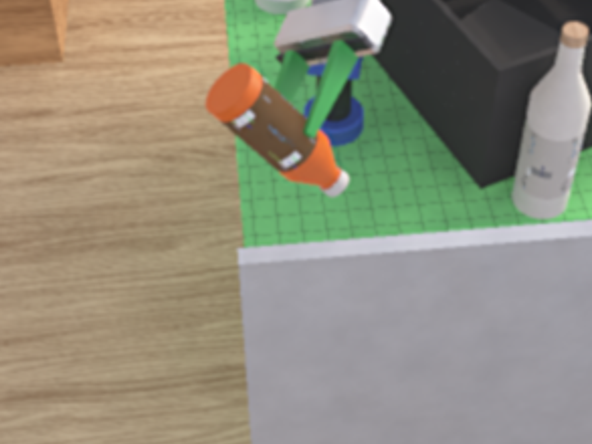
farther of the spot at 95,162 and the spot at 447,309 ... spot at 95,162
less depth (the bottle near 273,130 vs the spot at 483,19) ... bottle near 273,130
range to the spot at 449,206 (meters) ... 1.54
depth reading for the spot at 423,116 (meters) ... 1.65
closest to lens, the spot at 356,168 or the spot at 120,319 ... spot at 356,168
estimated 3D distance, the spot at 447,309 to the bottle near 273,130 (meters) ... 0.27
